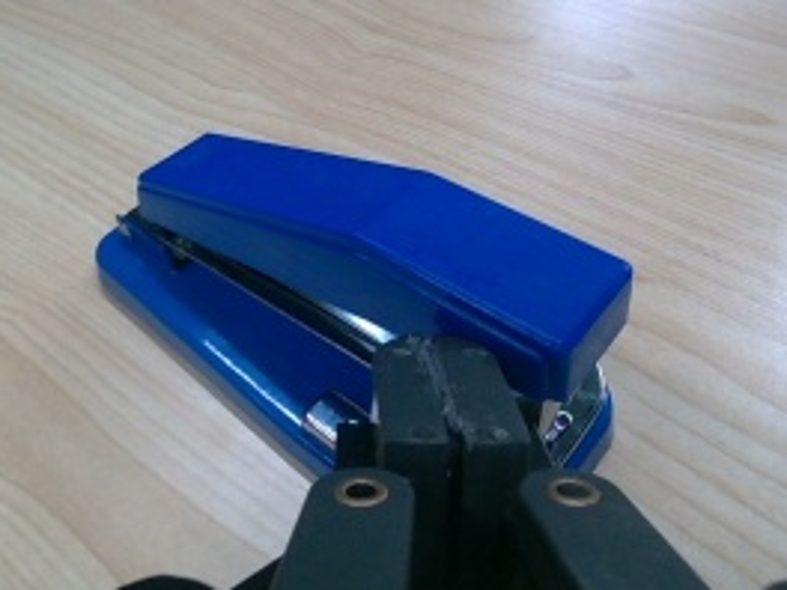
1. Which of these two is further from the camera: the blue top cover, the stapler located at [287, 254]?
stapler
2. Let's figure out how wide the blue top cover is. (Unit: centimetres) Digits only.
2.8
